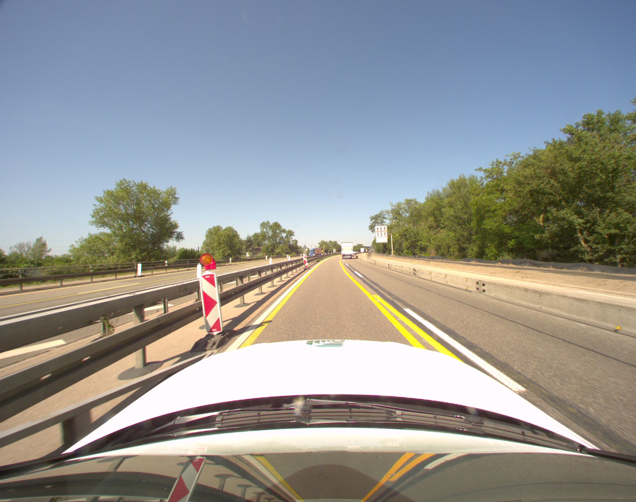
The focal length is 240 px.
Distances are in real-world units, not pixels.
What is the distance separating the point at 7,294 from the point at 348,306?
62.4 ft

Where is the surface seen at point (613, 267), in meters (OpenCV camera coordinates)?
(15.43, 0.95, 12.61)

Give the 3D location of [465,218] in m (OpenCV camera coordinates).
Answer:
(16.64, -3.55, 27.74)

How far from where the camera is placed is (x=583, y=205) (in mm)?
16726

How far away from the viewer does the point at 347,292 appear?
8772 millimetres

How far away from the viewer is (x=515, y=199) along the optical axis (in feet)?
66.1

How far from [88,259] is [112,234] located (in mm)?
5097

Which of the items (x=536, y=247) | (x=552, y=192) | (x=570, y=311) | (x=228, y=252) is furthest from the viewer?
(x=228, y=252)

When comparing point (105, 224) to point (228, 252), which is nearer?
point (105, 224)

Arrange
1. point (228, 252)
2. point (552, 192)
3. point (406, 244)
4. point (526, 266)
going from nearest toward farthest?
1. point (552, 192)
2. point (526, 266)
3. point (406, 244)
4. point (228, 252)

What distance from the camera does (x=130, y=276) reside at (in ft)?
73.4

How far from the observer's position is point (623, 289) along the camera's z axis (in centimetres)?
782

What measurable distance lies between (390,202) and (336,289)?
58.2 meters

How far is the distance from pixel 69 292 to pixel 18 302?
272 cm

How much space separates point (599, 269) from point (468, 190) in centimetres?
1366

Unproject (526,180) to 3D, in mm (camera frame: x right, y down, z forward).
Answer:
(14526, -4887, 16970)

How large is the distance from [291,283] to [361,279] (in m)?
3.66

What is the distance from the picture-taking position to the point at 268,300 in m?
7.56

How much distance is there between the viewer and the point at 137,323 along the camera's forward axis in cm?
327

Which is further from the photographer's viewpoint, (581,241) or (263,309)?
(581,241)

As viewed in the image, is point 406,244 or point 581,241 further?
point 406,244

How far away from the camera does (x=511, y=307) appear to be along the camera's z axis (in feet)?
20.0

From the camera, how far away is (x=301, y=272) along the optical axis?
1825cm
